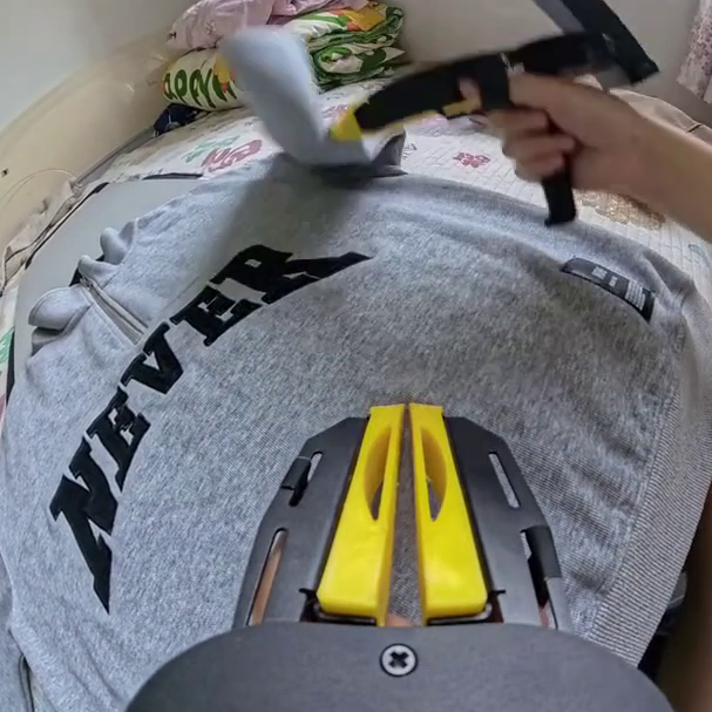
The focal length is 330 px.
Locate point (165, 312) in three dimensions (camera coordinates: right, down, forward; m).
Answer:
(-0.229, -0.057, 0.367)

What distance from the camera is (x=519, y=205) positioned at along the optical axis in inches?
13.97

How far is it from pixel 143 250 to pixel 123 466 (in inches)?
15.12

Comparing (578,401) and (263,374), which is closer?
(578,401)

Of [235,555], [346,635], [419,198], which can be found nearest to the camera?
[346,635]

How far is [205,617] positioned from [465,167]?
622 mm

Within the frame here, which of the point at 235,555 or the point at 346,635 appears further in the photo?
the point at 235,555

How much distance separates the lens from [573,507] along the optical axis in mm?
164

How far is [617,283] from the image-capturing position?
10.05 inches

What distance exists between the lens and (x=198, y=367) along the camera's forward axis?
0.304m

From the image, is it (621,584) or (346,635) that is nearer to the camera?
(346,635)

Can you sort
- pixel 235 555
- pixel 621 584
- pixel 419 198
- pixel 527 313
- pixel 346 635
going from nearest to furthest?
pixel 346 635, pixel 621 584, pixel 235 555, pixel 527 313, pixel 419 198

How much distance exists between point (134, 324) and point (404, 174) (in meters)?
0.412

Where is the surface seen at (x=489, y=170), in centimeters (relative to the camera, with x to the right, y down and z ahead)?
(19.4, -29.4, 44.4)

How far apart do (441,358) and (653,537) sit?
209 millimetres

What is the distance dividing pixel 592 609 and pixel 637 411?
0.484 ft

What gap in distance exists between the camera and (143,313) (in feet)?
1.257

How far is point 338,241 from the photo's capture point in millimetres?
365

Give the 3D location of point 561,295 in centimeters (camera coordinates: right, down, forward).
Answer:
(18.2, -6.1, 26.0)

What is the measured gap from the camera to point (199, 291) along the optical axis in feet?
1.222

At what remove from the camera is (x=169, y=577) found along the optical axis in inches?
7.83

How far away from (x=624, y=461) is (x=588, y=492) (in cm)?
3.8

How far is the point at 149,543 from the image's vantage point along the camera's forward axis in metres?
0.217
